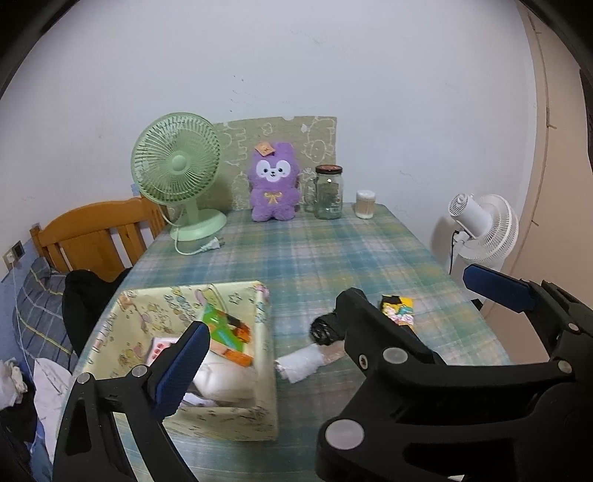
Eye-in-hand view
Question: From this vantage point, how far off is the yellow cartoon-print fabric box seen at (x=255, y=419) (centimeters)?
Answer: 13.2

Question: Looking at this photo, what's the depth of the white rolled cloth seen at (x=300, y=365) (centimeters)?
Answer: 24.8

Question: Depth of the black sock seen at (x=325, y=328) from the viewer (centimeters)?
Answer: 27.1

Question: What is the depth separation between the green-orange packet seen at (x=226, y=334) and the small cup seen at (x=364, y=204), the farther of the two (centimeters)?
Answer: 37.4

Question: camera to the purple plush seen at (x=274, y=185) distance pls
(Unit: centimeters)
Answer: 56.9

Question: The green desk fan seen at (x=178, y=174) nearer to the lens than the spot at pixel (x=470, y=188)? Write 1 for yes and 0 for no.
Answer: 1

